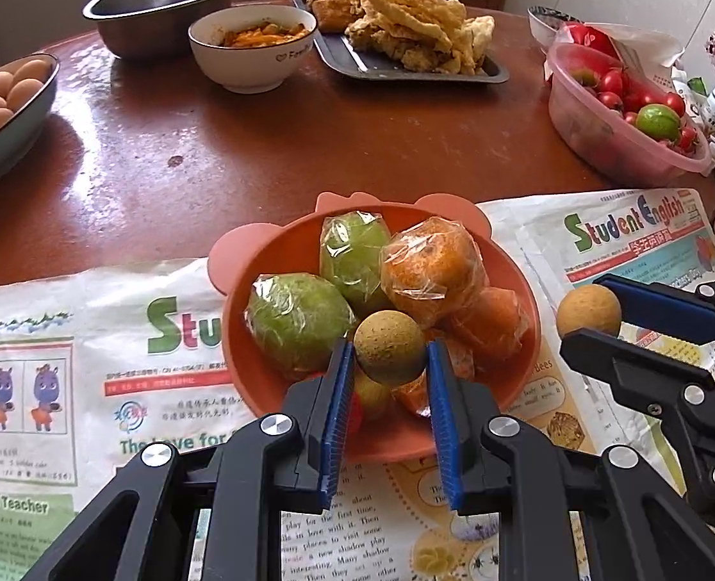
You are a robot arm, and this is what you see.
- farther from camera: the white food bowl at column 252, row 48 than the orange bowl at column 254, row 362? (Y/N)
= Y
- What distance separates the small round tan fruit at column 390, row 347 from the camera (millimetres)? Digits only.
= 114
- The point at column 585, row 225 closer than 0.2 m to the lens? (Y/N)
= N
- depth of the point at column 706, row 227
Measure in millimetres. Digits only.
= 295
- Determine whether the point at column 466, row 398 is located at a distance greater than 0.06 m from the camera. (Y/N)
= Y
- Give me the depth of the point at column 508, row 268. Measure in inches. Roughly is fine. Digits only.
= 8
